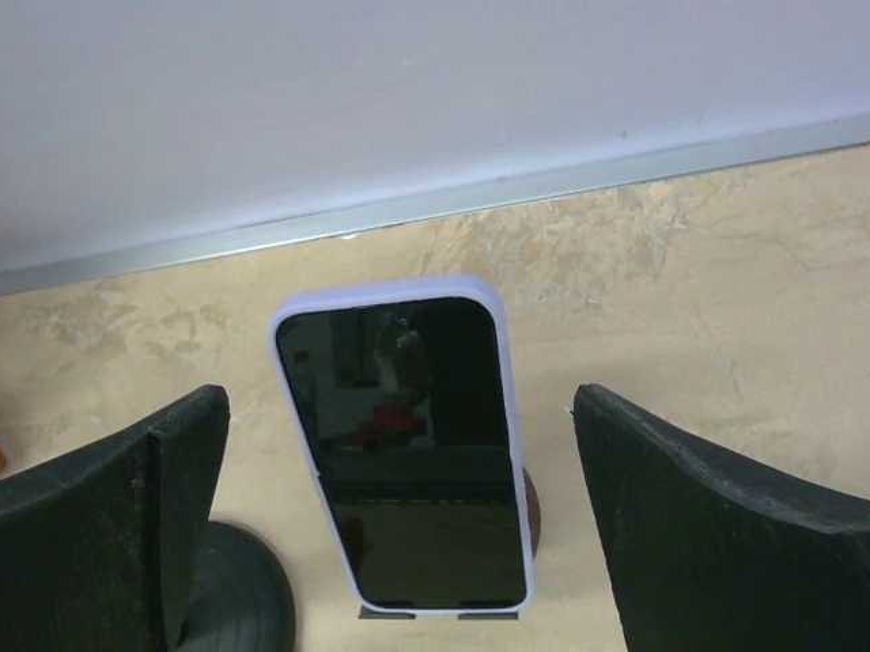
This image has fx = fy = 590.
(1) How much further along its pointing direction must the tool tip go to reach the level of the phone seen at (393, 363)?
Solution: ~0.03 meters
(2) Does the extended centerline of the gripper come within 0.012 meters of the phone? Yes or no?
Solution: no
